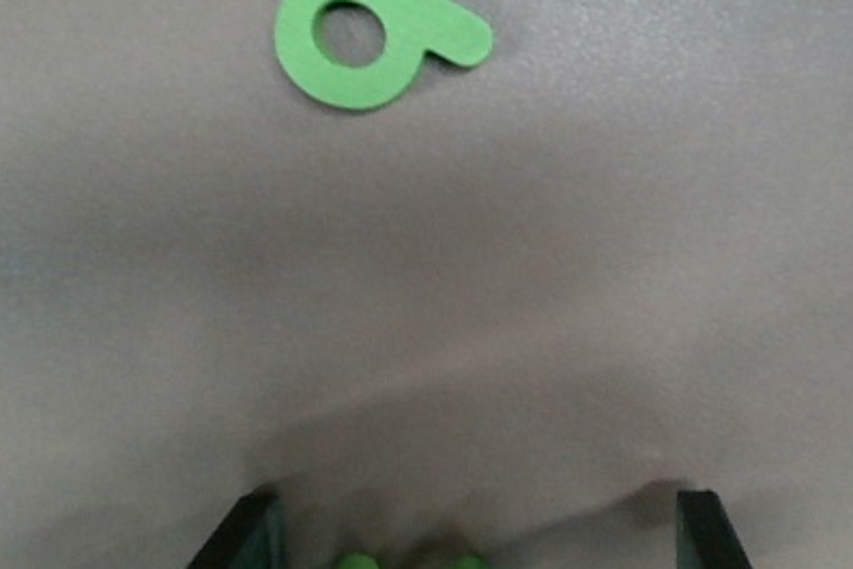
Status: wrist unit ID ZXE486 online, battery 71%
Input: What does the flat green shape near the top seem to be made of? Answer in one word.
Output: Foam
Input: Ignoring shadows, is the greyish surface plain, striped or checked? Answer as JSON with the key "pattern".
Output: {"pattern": "plain"}
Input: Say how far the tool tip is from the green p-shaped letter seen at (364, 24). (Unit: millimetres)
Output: 97
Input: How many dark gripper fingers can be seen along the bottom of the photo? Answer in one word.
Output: Two
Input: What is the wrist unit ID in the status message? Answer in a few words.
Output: ZXE486
